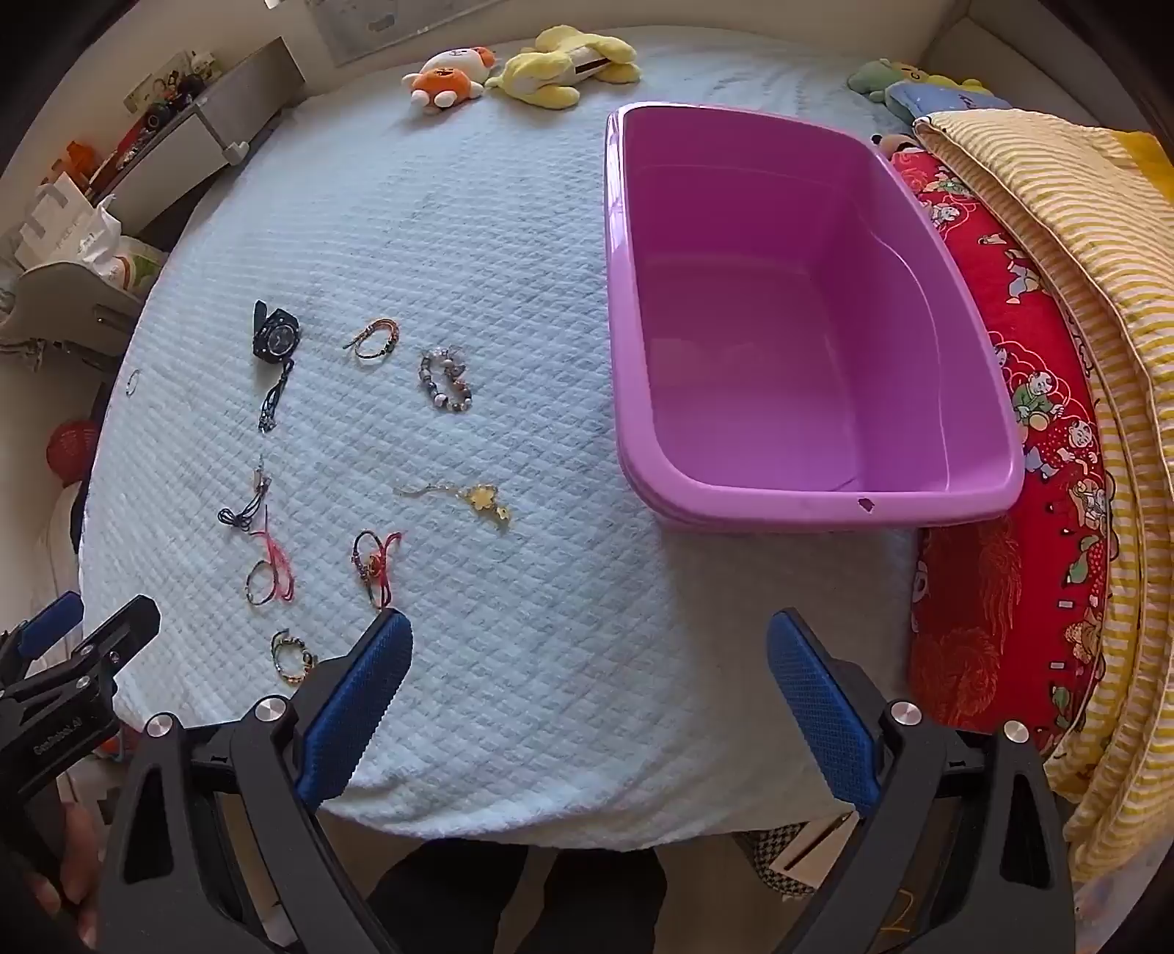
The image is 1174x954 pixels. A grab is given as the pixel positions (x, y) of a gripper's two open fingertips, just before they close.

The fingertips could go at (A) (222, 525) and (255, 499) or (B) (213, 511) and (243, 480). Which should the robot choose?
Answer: A

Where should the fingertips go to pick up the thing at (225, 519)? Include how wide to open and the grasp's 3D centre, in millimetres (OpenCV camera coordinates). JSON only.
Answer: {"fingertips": [[228, 541], [233, 495]], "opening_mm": 53, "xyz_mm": [-408, 19, 392]}

